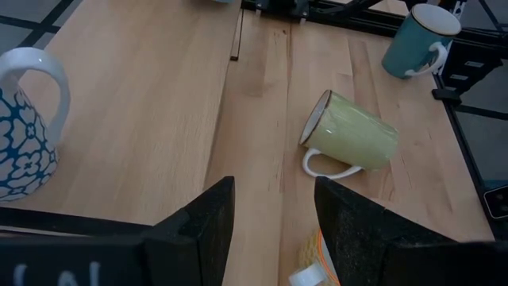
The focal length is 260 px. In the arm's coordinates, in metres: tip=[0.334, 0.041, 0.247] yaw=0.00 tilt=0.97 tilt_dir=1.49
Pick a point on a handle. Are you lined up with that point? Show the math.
Handle: pixel (24, 59)
Where the gripper would land, going straight down: (241, 280)
Gap right in the picture ≈ -0.139 m
Gap up in the picture ≈ 0.074 m
Picture right, in the arm's axes = (cos(yaw), sin(yaw)) = (cos(0.00), sin(0.00)) = (1.000, 0.000)
Picture up, in the arm's axes = (-sin(yaw), cos(yaw)) = (0.000, 1.000)
Move = gap right × picture right + gap up × picture up = -0.139 × (1.000, 0.000) + 0.074 × (0.000, 1.000) = (-0.139, 0.074) m
Goal = tip + move = (0.334, 0.041) + (-0.139, 0.074) = (0.195, 0.115) m
Distance to move = √((-0.139)² + 0.074²) = 0.157 m
Lined up (within 0.02 m)? 0.157 ≥ 0.02, so no
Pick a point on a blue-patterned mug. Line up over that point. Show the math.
Blue-patterned mug: pixel (28, 140)
Where the gripper would land, going straight down: (241, 280)
Gap right in the picture ≈ -0.154 m
Gap up in the picture ≈ 0.052 m
Picture right, in the arm's axes = (cos(yaw), sin(yaw)) = (cos(0.00), sin(0.00)) = (1.000, 0.000)
Picture up, in the arm's axes = (-sin(yaw), cos(yaw)) = (0.000, 1.000)
Move = gap right × picture right + gap up × picture up = -0.154 × (1.000, 0.000) + 0.052 × (0.000, 1.000) = (-0.154, 0.052) m
Goal = tip + move = (0.334, 0.041) + (-0.154, 0.052) = (0.180, 0.093) m
Distance to move = √((-0.154)² + 0.052²) = 0.163 m
Lined up before the move (within 0.02 m)? 0.163 ≥ 0.02, so no
